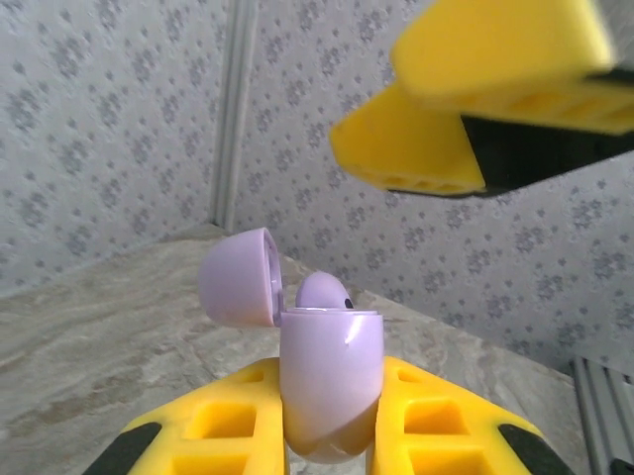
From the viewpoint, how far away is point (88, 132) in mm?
547

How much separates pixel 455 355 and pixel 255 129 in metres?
0.564

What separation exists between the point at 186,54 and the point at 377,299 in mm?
533

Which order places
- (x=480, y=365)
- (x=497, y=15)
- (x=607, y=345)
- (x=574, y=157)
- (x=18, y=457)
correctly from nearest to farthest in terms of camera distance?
(x=497, y=15) → (x=574, y=157) → (x=18, y=457) → (x=480, y=365) → (x=607, y=345)

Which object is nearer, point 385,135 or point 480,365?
point 385,135

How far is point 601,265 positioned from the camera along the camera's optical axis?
592 millimetres

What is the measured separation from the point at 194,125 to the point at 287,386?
2.428ft

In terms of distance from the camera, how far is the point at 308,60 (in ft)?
2.329

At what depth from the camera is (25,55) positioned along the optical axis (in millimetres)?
444

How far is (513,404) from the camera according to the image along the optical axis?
50.5cm

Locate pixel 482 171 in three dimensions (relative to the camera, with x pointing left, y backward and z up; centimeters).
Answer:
(-5.7, -13.2, 2.3)

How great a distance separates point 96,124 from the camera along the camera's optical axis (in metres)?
0.554

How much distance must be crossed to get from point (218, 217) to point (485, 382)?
620 millimetres

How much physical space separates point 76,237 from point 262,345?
13.20 inches

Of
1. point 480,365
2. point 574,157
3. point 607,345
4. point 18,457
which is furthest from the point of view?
point 607,345

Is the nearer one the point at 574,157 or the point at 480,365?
the point at 574,157

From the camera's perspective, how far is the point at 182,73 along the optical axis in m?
0.663

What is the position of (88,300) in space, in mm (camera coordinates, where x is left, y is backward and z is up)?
(307, -523, -85)

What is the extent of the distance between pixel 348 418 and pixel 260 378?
0.021 m

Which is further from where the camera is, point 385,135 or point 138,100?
point 138,100

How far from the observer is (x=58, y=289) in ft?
1.737

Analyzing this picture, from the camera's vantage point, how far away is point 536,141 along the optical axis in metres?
0.120

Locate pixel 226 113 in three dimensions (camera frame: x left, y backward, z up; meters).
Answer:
(0.180, -0.786, 0.252)
